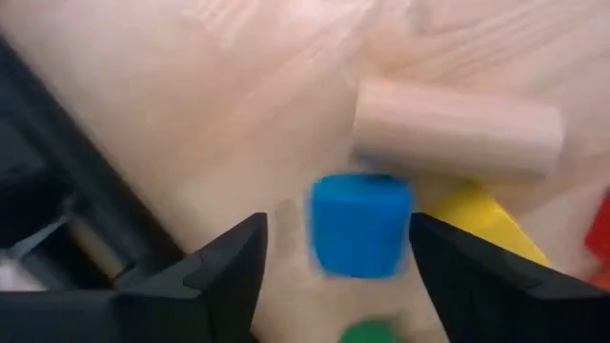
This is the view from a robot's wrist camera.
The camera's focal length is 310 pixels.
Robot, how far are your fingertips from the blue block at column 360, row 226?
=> About 0.010 meters from the blue block at column 360, row 226.
